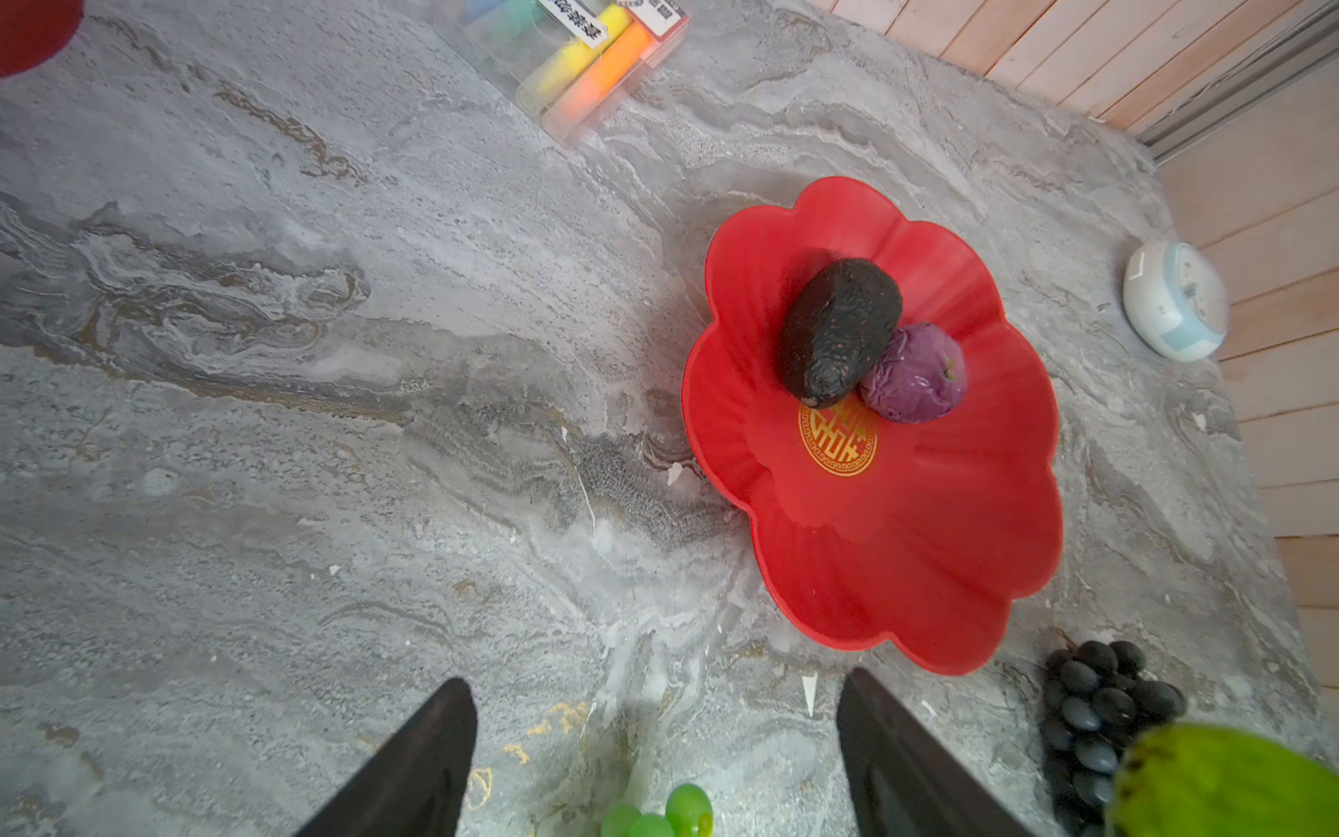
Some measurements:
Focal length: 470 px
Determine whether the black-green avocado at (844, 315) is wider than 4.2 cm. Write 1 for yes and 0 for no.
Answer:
1
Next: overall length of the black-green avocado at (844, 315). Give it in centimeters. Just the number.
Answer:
7.9
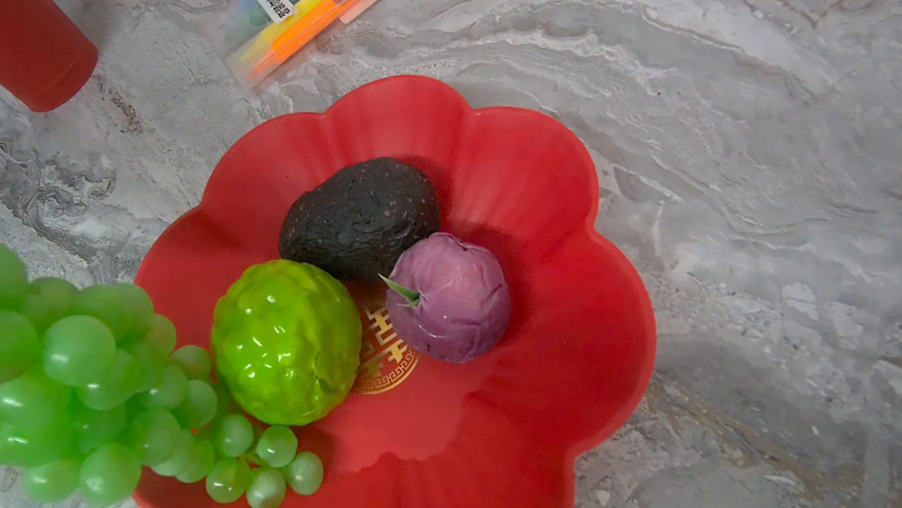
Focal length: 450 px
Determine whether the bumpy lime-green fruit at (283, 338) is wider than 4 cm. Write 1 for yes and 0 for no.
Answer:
1
